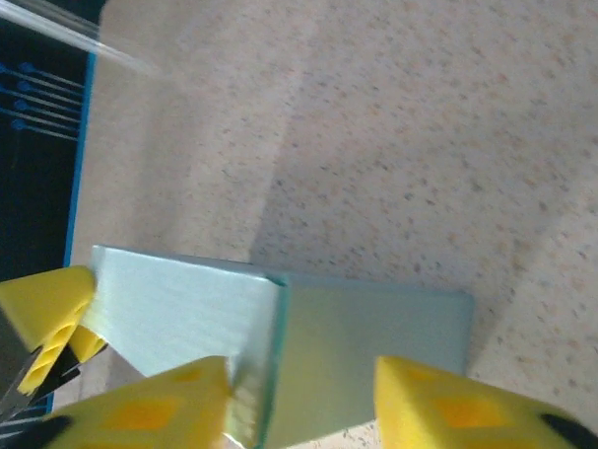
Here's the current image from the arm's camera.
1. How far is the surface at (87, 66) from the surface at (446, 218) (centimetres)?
About 84.1 cm, straight-line.
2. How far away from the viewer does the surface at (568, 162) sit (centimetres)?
The camera is 13.8 cm from the surface at (568, 162).
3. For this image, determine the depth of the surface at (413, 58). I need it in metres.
It's about 0.194 m away.
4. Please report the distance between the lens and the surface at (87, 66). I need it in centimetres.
77.3 cm or so.
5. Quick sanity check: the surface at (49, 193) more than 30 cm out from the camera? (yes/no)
yes
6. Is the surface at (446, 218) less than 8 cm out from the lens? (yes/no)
no
